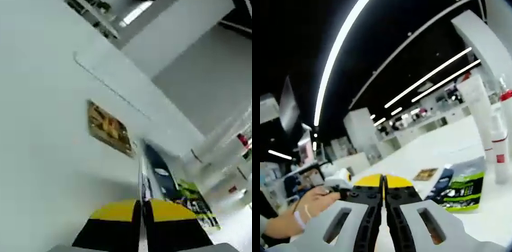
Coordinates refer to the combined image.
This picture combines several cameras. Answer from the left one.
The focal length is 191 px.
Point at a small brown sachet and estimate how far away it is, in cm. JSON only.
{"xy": [110, 128], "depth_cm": 22.6}
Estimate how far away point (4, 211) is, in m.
0.064
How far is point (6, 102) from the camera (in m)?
0.121
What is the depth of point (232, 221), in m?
0.297
